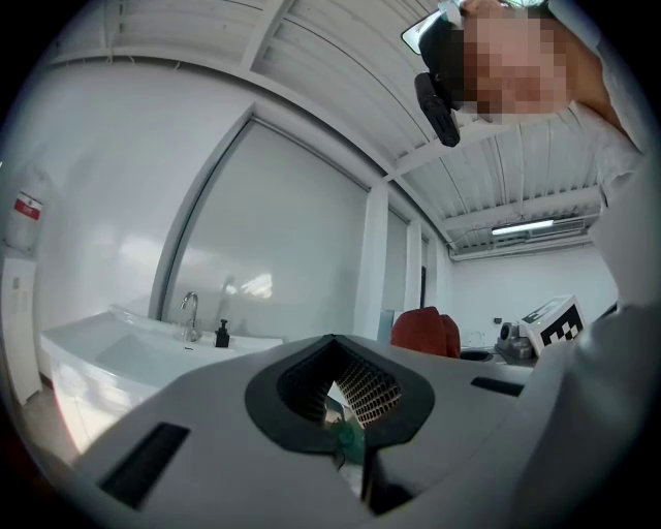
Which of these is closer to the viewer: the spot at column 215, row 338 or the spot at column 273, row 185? the spot at column 215, row 338
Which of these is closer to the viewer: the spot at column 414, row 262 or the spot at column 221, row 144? the spot at column 221, row 144
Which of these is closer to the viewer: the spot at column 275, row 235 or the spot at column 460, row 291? the spot at column 275, row 235
